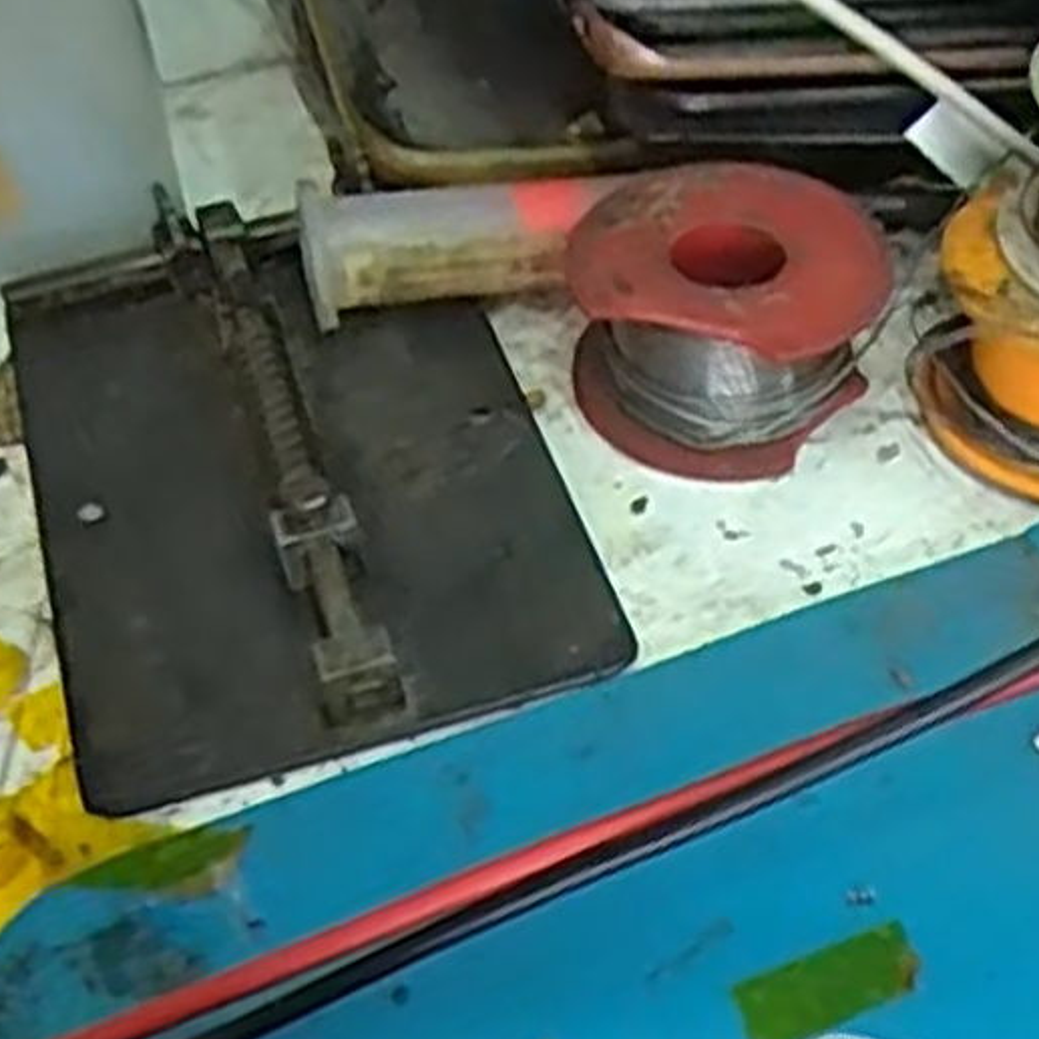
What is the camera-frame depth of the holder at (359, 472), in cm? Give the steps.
Edges: (68, 730), (603, 567)
Real size parallel to the image plane: about 8.8 cm
Apparent size = sqrt((603 - 68)^2 + (730 - 567)^2) = 559 px
Focal length: about 1540 px
Depth = focal length * real size / apparent size = 1540 * 8.8 / 559 = 24.2 cm
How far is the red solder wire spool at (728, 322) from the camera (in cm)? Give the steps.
Edges: (564, 279), (894, 279)
Real size parallel to the image plane: about 5.5 cm
Apparent size = 894 - 564 = 330 px
Depth = focal length * real size / apparent size = 1540 * 5.5 / 330 = 25.7 cm
